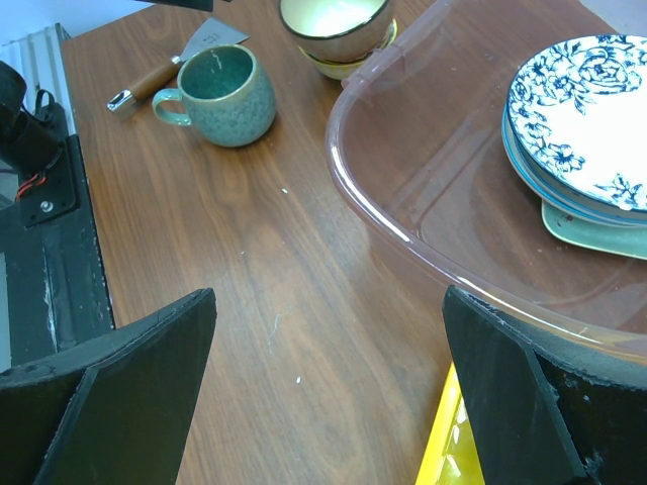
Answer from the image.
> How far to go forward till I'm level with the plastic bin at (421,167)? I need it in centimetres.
28.4 centimeters more.
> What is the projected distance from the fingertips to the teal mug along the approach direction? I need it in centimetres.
Approximately 31.5 centimeters.
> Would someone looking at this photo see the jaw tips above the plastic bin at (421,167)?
No.
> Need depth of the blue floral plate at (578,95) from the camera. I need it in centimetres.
Its depth is about 38.8 centimeters.
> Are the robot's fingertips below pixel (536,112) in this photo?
Yes.
